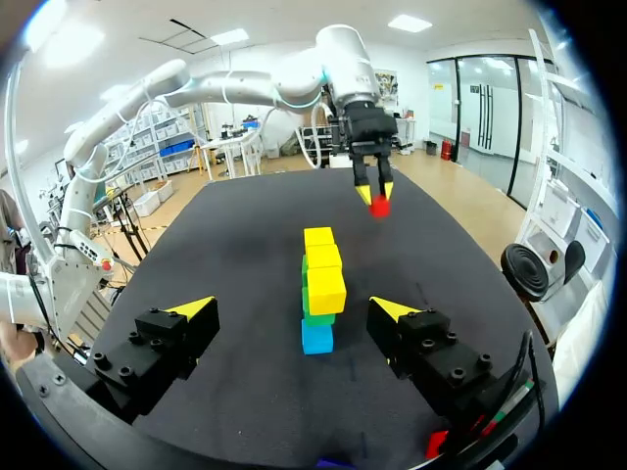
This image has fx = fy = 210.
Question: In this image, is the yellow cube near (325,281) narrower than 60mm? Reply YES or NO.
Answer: YES

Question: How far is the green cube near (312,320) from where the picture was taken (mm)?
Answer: 186mm

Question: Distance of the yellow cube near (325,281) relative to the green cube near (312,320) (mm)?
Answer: 51mm

